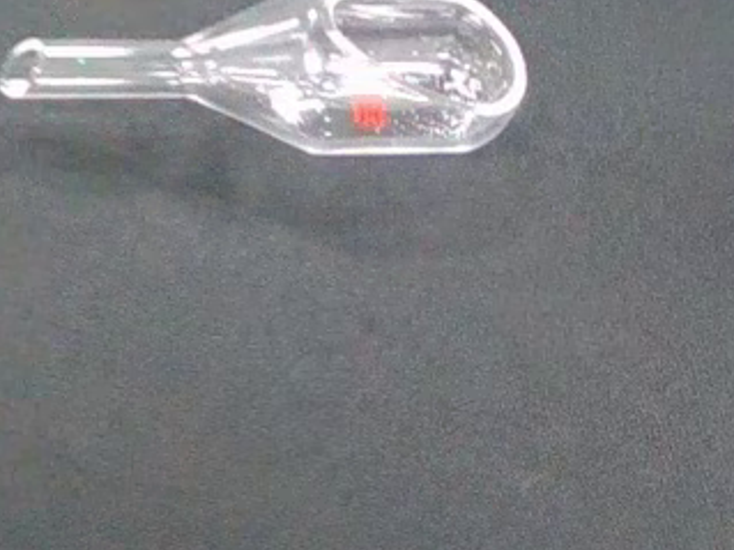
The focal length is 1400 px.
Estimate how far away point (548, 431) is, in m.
0.284
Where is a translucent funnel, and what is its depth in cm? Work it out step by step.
Pixel: (357, 65)
Endpoints: (3, 66), (525, 66)
Size in pixels = 525 - 3 = 522 px
Real size ~ 11.2 cm
Distance from the camera = focal length * real size / size in pixels = 1400 * 11.2 / 522 = 30.0 cm
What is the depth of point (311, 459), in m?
0.271
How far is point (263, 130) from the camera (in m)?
0.303
